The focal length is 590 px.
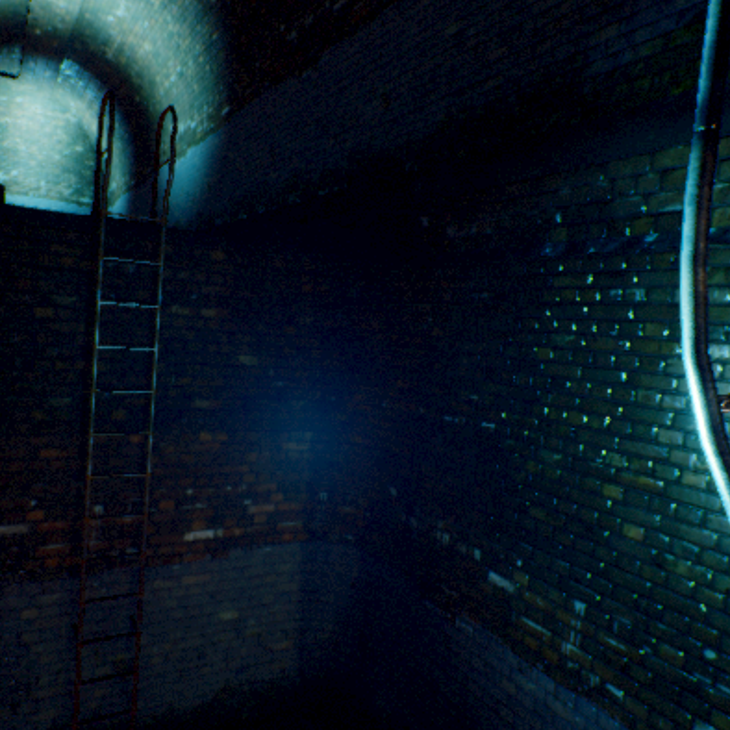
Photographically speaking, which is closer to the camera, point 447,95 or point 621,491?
point 621,491

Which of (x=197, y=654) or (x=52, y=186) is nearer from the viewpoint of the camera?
(x=197, y=654)

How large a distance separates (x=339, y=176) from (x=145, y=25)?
680cm

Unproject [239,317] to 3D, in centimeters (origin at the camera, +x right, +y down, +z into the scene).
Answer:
(-107, -40, 488)

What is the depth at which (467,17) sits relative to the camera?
4696 millimetres

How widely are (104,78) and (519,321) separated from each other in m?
12.8

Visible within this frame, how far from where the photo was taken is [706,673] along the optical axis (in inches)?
123

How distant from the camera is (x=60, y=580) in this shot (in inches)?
168

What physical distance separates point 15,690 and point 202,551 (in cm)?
167

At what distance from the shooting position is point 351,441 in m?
5.42

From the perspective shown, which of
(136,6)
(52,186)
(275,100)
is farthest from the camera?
(52,186)

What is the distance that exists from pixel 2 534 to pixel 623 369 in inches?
168

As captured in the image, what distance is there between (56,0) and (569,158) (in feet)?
34.9

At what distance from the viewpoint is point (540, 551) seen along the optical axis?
3967 mm

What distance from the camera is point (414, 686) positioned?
4.93 metres

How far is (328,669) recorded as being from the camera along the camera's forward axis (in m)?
5.56

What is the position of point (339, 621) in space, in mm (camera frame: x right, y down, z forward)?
(-260, 2388, 5521)

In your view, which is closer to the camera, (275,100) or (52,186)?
(275,100)

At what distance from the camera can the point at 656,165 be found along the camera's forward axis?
3446mm

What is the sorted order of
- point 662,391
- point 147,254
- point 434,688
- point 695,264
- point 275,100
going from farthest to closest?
point 275,100, point 434,688, point 147,254, point 662,391, point 695,264

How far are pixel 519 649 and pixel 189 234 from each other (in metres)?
3.81

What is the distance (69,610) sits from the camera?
4.34 m

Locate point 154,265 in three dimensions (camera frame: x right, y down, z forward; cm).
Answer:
(-165, -77, 444)
